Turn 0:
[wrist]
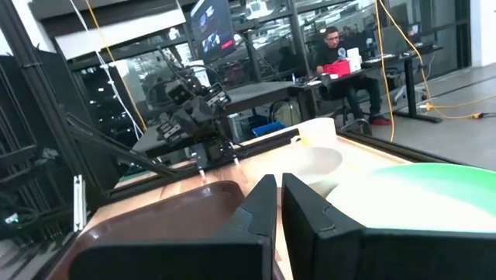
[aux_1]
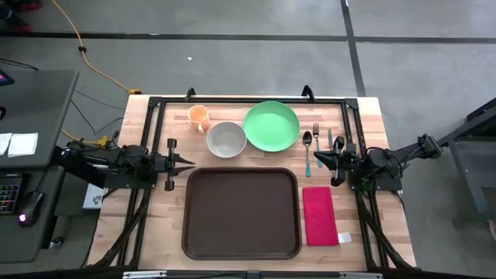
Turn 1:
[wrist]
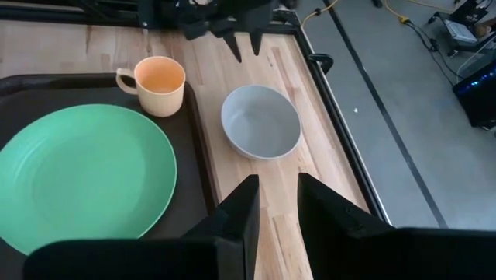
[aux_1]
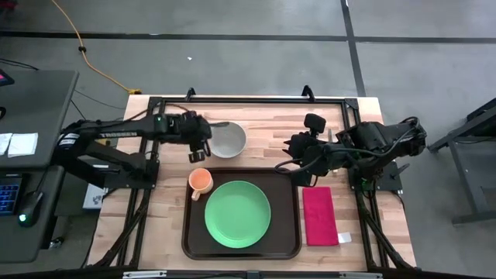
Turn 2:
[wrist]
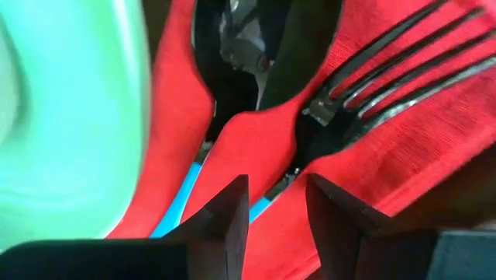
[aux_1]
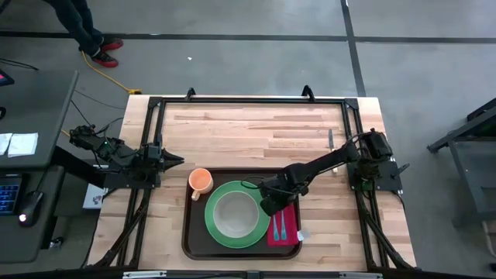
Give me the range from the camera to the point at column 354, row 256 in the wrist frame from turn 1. Roughly 0.2 feet from the viewpoint.
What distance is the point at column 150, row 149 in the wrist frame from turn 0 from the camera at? 3.4 feet from the camera.
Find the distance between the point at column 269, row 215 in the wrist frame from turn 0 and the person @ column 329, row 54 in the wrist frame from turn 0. About 10.7 feet.
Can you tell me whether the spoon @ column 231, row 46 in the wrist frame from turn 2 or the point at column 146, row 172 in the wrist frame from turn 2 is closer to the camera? The spoon @ column 231, row 46 in the wrist frame from turn 2 is closer.
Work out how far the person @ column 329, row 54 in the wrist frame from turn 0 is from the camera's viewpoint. Around 9.9 feet.
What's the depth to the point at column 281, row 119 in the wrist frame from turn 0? It's roughly 11.0 feet from the lens.
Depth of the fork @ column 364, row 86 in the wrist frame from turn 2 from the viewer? Close to 0.3 feet.
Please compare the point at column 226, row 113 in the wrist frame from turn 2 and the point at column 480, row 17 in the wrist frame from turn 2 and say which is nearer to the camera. Pretty sure it's the point at column 480, row 17 in the wrist frame from turn 2.
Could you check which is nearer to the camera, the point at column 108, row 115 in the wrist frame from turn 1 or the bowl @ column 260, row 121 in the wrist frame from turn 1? The point at column 108, row 115 in the wrist frame from turn 1 sits closer.
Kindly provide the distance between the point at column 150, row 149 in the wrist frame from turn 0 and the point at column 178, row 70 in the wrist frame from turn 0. It's about 1.7 feet.
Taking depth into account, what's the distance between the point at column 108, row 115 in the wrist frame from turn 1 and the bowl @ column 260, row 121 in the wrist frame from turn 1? Best guess: 1.0 feet.
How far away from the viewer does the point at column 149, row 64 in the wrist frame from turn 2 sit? It's about 0.3 feet away.
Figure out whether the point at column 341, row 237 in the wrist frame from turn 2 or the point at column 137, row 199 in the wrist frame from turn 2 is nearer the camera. That's the point at column 341, row 237 in the wrist frame from turn 2.
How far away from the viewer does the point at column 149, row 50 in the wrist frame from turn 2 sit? 0.3 feet, roughly.
